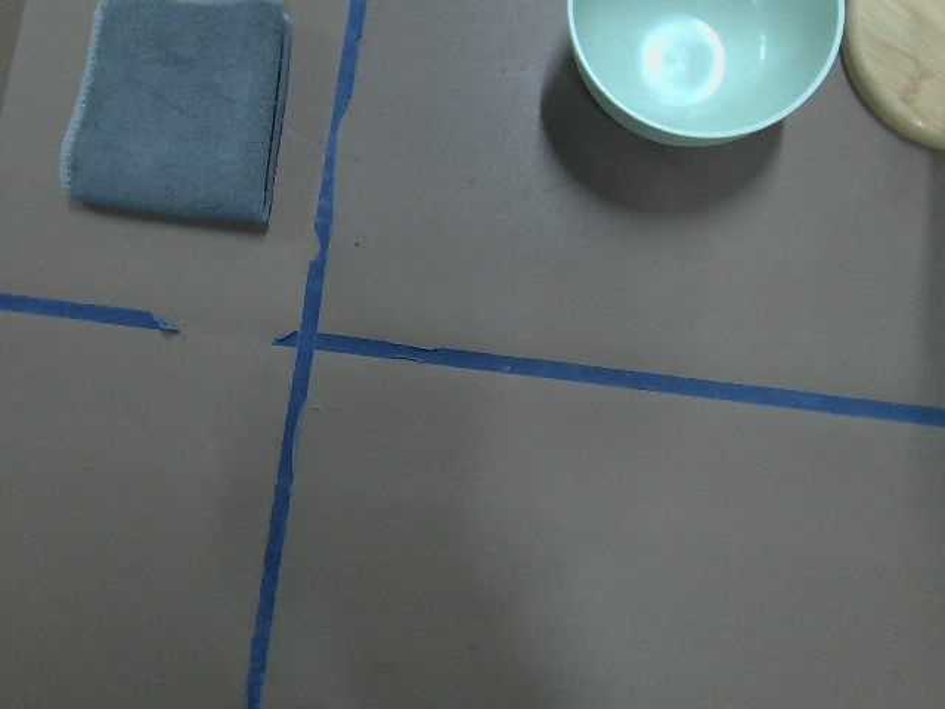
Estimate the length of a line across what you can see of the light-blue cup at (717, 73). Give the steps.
Physical size: about 11.8 cm
Opposite edges: (581, 73), (826, 73)
Apparent size = 826 - 581 = 245 px
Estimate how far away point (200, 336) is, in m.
0.39
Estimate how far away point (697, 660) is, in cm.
36.7
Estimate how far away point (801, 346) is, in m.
0.38
